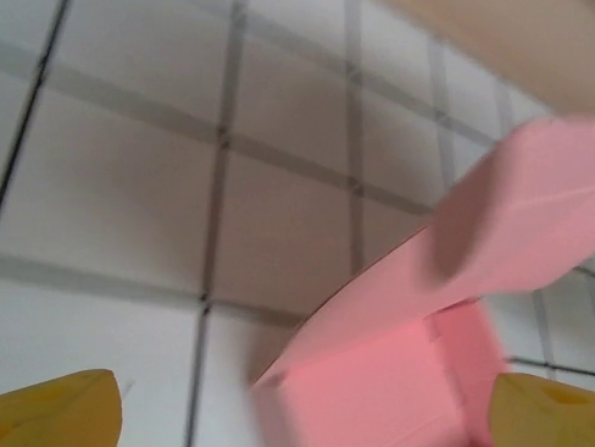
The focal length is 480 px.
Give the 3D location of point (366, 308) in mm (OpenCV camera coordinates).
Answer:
(30, 37, 213)

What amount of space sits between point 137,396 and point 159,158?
11.9 cm

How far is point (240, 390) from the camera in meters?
0.239

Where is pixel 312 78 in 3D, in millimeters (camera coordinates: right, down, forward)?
(11, -103, 345)

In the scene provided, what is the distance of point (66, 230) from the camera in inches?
8.60

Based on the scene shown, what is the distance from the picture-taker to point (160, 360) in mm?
222

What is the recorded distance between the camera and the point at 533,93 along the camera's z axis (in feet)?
1.781

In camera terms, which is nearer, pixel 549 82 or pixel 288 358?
pixel 288 358

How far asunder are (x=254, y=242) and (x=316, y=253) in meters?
0.043

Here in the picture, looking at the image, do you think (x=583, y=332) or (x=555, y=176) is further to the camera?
(x=583, y=332)

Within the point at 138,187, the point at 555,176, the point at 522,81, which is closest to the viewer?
the point at 555,176

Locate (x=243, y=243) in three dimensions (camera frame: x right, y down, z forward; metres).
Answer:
(-0.030, 0.011, 0.268)

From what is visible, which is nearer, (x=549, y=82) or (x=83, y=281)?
(x=83, y=281)

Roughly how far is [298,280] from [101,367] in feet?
0.375

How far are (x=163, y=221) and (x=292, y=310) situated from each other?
8.6 centimetres

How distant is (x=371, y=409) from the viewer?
27.8 centimetres

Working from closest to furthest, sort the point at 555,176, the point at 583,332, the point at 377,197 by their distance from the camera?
the point at 555,176 → the point at 377,197 → the point at 583,332

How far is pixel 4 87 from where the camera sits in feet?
0.735

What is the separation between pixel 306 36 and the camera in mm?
358

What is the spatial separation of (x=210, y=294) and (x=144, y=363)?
0.047 metres

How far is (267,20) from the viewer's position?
33.9cm

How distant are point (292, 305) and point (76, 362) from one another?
0.114 meters

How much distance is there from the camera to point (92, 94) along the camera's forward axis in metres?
0.247
